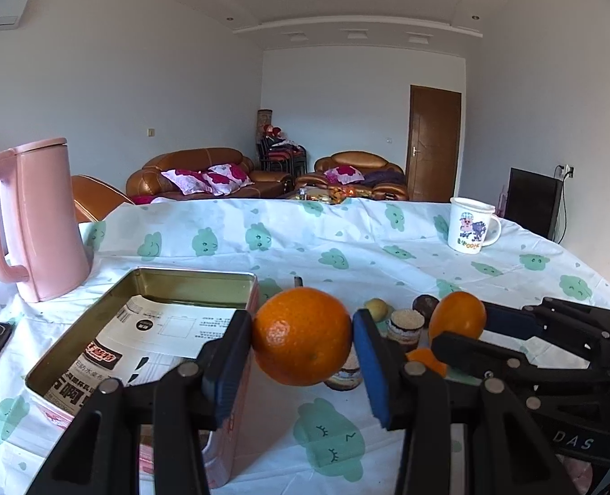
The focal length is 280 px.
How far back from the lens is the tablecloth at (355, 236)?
Approx. 510 millimeters.
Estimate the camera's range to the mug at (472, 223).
Approx. 456 millimeters.
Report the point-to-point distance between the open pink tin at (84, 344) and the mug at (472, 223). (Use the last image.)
Approx. 601 millimeters.
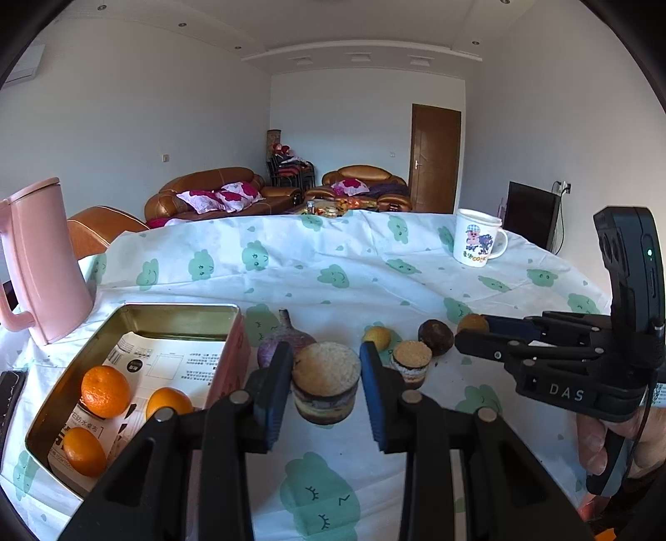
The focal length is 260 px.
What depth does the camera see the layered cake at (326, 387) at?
Approx. 99 millimeters.
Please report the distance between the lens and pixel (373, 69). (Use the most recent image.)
Approx. 3206 millimeters.
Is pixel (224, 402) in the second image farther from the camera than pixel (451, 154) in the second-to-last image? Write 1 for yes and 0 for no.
0
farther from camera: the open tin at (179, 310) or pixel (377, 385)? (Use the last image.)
The open tin at (179, 310).
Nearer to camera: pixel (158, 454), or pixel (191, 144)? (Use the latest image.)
Pixel (158, 454).
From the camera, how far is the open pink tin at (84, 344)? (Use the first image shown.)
Approx. 175 millimeters.
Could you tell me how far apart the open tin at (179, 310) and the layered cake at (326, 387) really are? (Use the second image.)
Approx. 189 millimeters.
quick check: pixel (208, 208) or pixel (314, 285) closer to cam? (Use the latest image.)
Pixel (314, 285).
